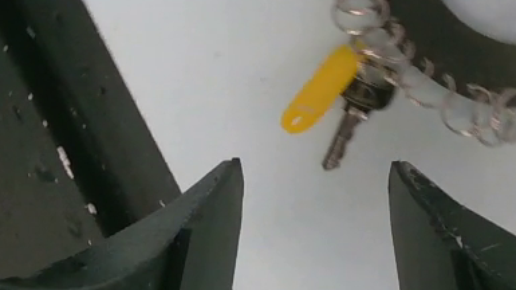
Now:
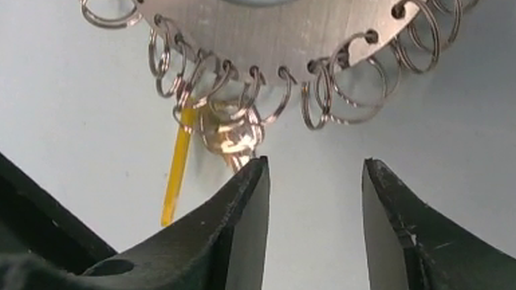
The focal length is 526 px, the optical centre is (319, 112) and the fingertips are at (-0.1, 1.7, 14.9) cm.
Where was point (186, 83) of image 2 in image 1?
[366, 28]
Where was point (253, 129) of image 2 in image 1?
[392, 99]
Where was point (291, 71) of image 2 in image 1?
[457, 84]
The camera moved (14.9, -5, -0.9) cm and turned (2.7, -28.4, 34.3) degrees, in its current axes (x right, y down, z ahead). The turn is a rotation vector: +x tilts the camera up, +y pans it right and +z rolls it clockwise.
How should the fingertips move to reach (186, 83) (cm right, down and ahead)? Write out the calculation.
Same point in image 1: (366, 28)
Lens distortion: small
Corrected for the turn = (366, 28) rotated by (-2.7, 28.4, -34.3) degrees = (584, -57)
Parallax in x = 584 - 186 = 398 px
Pixels from centre = 584 - 319 = 265 px
Depth = (focal length · move right - pixels from centre · move ahead) / parallax = (526 · 14.9 - 265 · (-0.9)) / 398 = (7837.4 - (-238.5)) / 398 = 8075.9 / 398 = 20.3 cm
Right of the camera = (x - centre x) · depth / focal length = (186 - 319) · 20.3 / 526 = -5.1 cm
Down from the camera = (y - centre y) · depth / focal length = (83 - 112) · 20.3 / 526 = -1.1 cm
From the fingertips = (right, down, depth) - fingertips = (-5.1, -1.1, 20.3) - (-0.1, 1.7, 14.9) = (-5.0, -2.8, 5.4) cm
Is that point where the fingertips would close? no
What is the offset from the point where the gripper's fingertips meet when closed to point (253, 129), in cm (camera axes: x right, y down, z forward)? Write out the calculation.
Same point in image 1: (392, 99)
Lens distortion: small
Corrected for the turn = (392, 99) rotated by (-2.7, 28.4, -34.3) degrees = (667, -12)
Parallax in x = 667 - 253 = 414 px
Pixels from centre = 667 - 319 = 348 px
Depth = (focal length · move right - pixels from centre · move ahead) / parallax = (526 · 14.9 - 348 · (-0.9)) / 414 = (7837.4 - (-313.2)) / 414 = 8150.6 / 414 = 19.7 cm
Right of the camera = (x - centre x) · depth / focal length = (253 - 319) · 19.7 / 526 = -2.5 cm
Down from the camera = (y - centre y) · depth / focal length = (129 - 112) · 19.7 / 526 = 0.6 cm
From the fingertips = (right, down, depth) - fingertips = (-2.5, 0.6, 19.7) - (-0.1, 1.7, 14.9) = (-2.4, -1.1, 4.8) cm
Is that point where the fingertips would close? no
